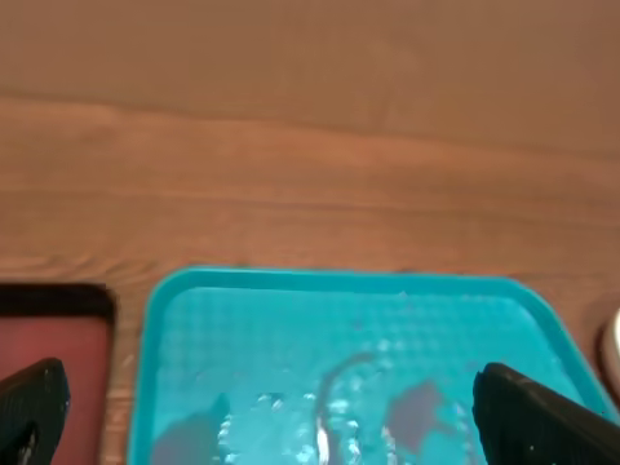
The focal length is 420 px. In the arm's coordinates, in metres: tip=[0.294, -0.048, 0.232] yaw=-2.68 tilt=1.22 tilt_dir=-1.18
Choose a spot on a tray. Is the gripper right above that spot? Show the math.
Tray: pixel (244, 323)
Spot straight below the gripper: below the picture
Error right in the picture ≈ 0.022 m
Error up in the picture ≈ 0.159 m
Picture right, in the arm's axes = (cos(yaw), sin(yaw)) = (cos(-2.68), sin(-2.68)) = (-0.895, -0.445)
Picture up, in the arm's axes = (-sin(yaw), cos(yaw)) = (0.445, -0.895)
Move = error right × picture right + error up × picture up = 0.022 × (-0.895, -0.445) + 0.159 × (0.445, -0.895) = (0.051, -0.152) m
New position = tip + move = (0.294, -0.048) + (0.051, -0.152) = (0.345, -0.200) m
Length of the move = √(0.051² + (-0.152)²) = 0.160 m
Lined up (within 0.02 m)? 0.160 ≥ 0.02, so no
